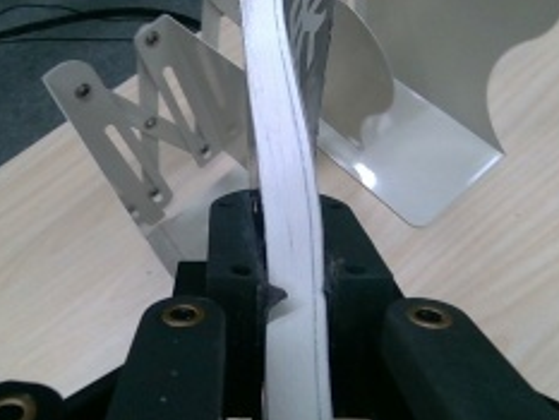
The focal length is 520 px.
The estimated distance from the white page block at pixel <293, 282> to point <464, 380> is 3 cm.
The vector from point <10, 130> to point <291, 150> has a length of 147 cm.
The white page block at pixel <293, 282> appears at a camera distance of 8 cm.
